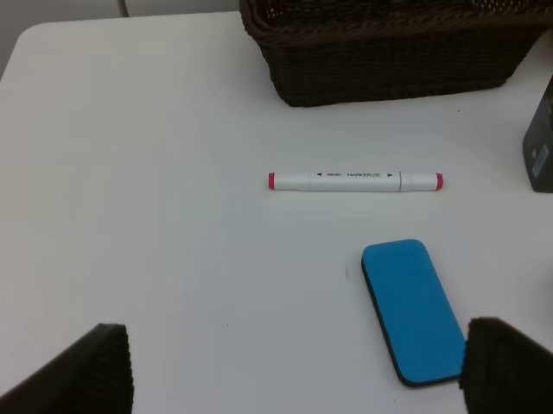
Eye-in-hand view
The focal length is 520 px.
Up-down offset from the TCP line to the dark basket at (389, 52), per the wrist camera? A rough figure will do.

Up: 0.02 meters

If I wanted my jaws lined up with the marker, how far would I slide sideways? A rough figure will do.

Right: 0.06 meters

What's the fingertip-to-target distance if the target is the bottle? A rough figure will do.

About 0.38 meters

How far to go forward till I'm level with the dark basket? A rough figure will do.

About 0.38 meters

Along the tool's pointing axis, how far past the tip is the marker? A rough figure will do.

About 0.32 meters

